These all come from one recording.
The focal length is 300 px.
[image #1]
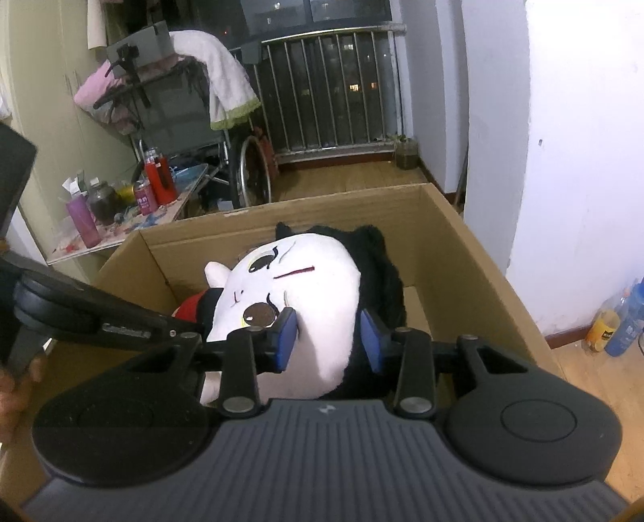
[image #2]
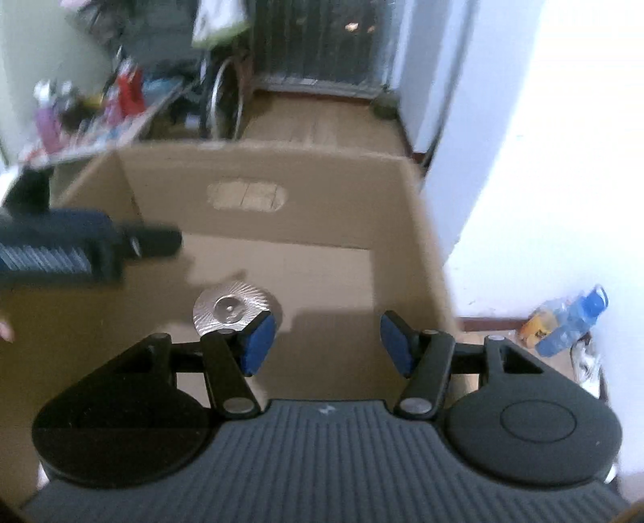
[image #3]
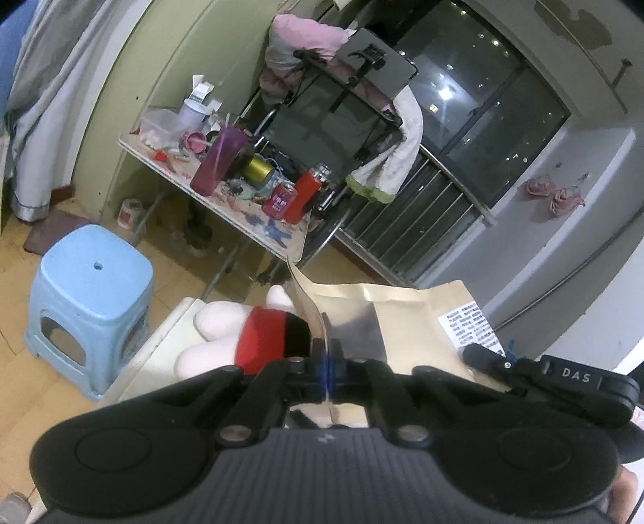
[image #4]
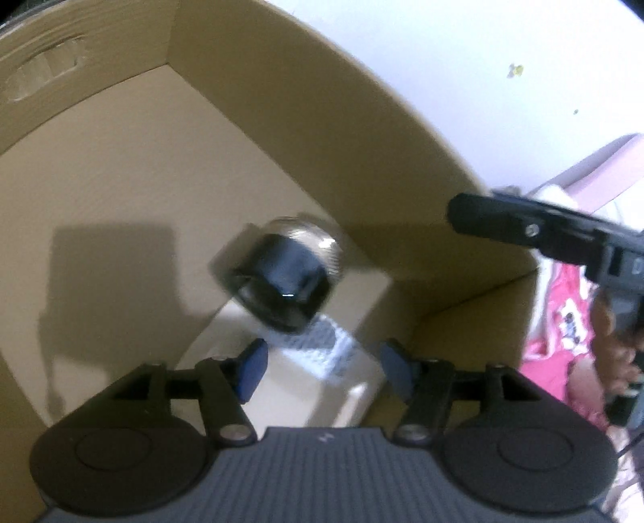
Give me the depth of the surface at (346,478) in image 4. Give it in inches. 1.9
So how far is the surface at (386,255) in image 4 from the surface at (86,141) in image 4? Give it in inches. 9.8
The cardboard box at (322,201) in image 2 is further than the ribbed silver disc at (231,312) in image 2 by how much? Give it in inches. 3.4
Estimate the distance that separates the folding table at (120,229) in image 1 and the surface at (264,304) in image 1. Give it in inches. 37.2
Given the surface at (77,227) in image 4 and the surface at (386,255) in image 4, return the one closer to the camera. surface at (77,227) in image 4
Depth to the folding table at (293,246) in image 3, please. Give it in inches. 31.9
